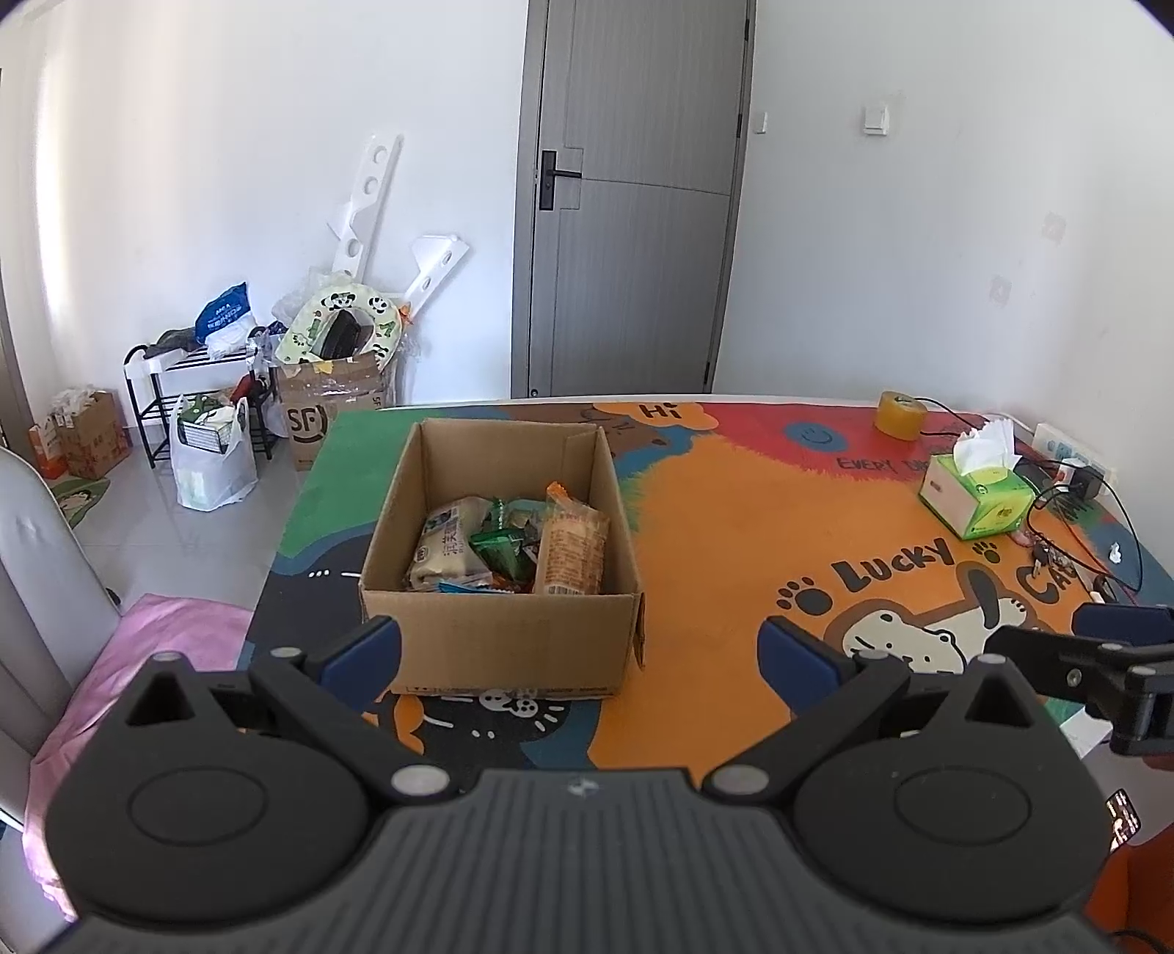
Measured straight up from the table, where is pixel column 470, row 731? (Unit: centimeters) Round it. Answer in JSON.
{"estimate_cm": 0}

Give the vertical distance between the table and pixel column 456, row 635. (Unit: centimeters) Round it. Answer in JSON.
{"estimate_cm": 7}

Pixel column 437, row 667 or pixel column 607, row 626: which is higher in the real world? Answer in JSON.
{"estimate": "pixel column 607, row 626"}

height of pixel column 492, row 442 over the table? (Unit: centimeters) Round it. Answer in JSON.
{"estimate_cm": 9}

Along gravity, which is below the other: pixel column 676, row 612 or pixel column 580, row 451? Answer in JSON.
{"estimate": "pixel column 676, row 612"}

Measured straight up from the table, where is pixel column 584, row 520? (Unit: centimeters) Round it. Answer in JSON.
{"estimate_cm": 9}

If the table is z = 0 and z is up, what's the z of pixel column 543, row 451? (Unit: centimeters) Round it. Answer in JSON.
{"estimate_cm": 8}

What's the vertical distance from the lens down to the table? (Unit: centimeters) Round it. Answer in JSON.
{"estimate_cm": 30}

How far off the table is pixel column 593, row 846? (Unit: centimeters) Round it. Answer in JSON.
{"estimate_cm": 24}

